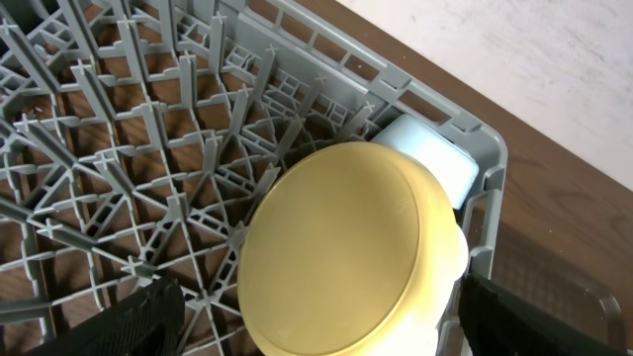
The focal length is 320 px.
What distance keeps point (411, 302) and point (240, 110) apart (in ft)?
0.745

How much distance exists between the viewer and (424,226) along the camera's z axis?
0.194 meters

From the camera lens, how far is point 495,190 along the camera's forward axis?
330 mm

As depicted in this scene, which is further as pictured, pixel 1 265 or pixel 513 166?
pixel 513 166

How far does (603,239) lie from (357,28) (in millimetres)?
512

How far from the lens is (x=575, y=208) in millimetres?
509

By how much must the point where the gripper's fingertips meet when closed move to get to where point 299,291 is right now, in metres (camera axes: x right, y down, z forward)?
(-0.013, 0.044, 0.126)

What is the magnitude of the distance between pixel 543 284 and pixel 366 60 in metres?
0.386

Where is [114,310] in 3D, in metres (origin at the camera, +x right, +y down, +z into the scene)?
(-0.045, 0.029, 0.071)

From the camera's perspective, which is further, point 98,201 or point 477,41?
point 477,41

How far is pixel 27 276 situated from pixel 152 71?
21.7 cm

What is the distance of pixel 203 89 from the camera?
35.1cm

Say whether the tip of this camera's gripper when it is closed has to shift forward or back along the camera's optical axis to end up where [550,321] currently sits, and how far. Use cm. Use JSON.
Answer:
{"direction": "back", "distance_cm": 3.0}

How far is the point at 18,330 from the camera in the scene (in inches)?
9.66

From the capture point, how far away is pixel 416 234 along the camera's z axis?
0.193 m

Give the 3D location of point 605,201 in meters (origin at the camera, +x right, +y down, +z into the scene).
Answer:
(0.488, 0.038, 0.541)

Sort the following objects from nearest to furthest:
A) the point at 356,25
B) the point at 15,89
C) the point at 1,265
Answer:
1. the point at 1,265
2. the point at 15,89
3. the point at 356,25

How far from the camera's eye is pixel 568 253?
47.1 cm

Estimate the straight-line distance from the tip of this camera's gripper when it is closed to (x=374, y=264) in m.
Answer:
0.111

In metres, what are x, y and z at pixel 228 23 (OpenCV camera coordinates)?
(-0.100, -0.173, 0.354)

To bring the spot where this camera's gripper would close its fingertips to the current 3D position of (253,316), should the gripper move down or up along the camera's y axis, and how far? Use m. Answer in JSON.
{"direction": "down", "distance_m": 0.067}

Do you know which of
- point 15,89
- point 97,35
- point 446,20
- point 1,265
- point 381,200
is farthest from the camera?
point 446,20

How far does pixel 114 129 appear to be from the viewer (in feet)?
0.997

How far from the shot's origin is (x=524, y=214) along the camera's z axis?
46.6 cm

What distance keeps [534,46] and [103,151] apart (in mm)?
513

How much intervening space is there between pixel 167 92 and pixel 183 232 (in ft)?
0.493

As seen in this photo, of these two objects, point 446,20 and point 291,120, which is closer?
point 291,120
